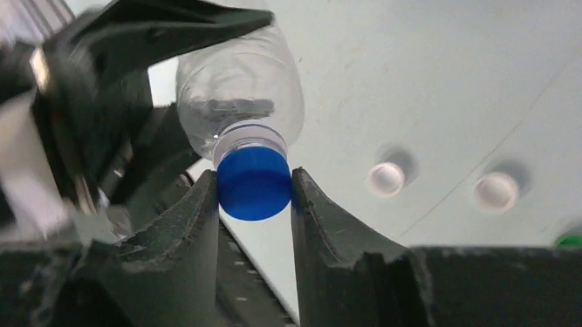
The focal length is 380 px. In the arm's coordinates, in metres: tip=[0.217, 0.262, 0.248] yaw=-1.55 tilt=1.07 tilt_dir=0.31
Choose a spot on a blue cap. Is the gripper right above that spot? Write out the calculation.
Blue cap: pixel (253, 173)
Going straight down, the gripper lands at: (256, 175)
Gap right in the image ≈ 0.007 m
Gap up in the image ≈ 0.001 m
Image right, in the arm's axes = (cos(yaw), sin(yaw)) = (cos(-1.55), sin(-1.55)) = (0.021, -1.000)
Image up, in the arm's axes = (-sin(yaw), cos(yaw)) = (1.000, 0.021)
Move = gap right × image right + gap up × image up = 0.007 × (0.021, -1.000) + 0.001 × (1.000, 0.021) = (0.001, -0.007) m
Target = tip + move = (0.217, 0.262) + (0.001, -0.007) = (0.218, 0.255) m
Distance to move = √(0.001² + (-0.007)²) = 0.007 m
Lined up (within 0.02 m)? 0.007 < 0.02, so yes
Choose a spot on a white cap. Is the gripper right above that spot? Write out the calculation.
White cap: pixel (386, 178)
Going straight down, the gripper lands at: (256, 175)
Gap right in the image ≈ 0.013 m
Gap up in the image ≈ -0.005 m
Image right, in the arm's axes = (cos(yaw), sin(yaw)) = (cos(-1.55), sin(-1.55)) = (0.021, -1.000)
Image up, in the arm's axes = (-sin(yaw), cos(yaw)) = (1.000, 0.021)
Move = gap right × image right + gap up × image up = 0.013 × (0.021, -1.000) + (-0.005) × (1.000, 0.021) = (-0.005, -0.013) m
Target = tip + move = (0.217, 0.262) + (-0.005, -0.013) = (0.212, 0.249) m
Distance to move = √((-0.005)² + (-0.013)²) = 0.014 m
Lined up (within 0.02 m)? 0.014 < 0.02, so yes
